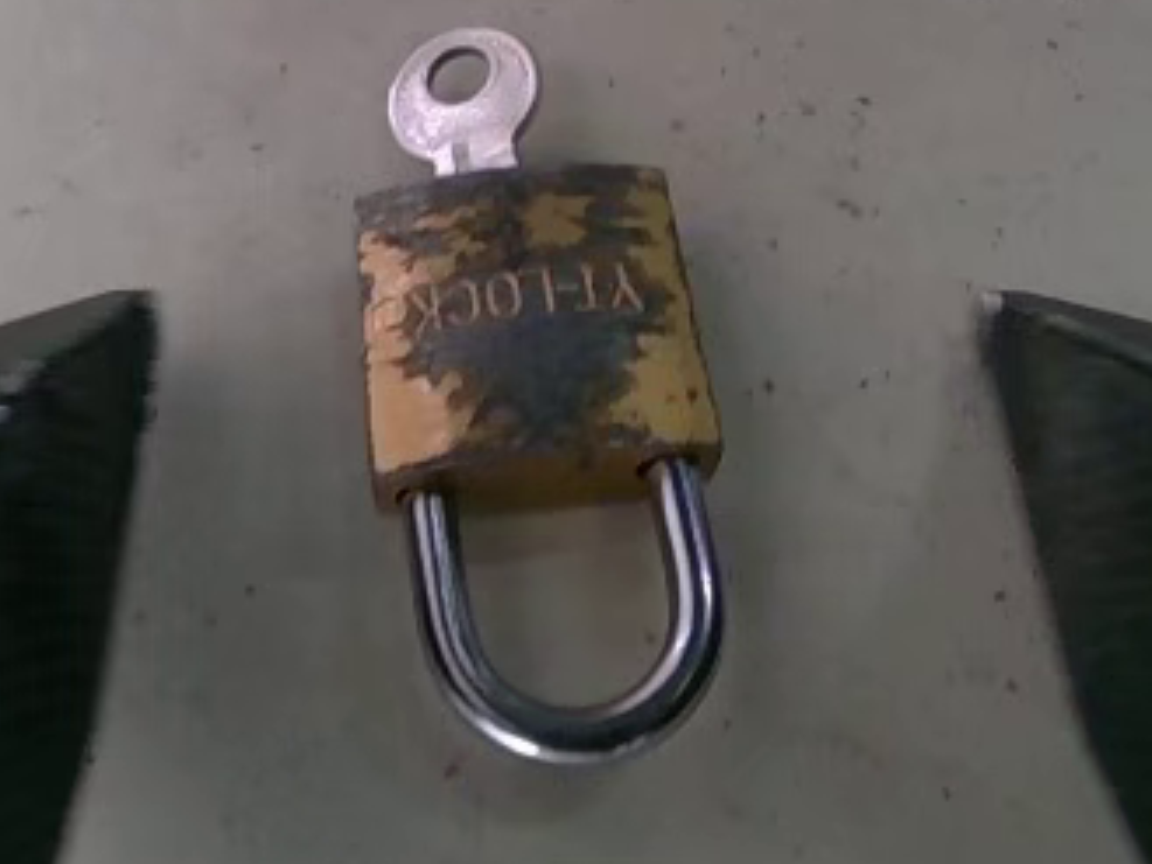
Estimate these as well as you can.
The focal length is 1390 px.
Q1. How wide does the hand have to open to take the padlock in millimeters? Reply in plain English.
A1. The padlock: about 22 mm.

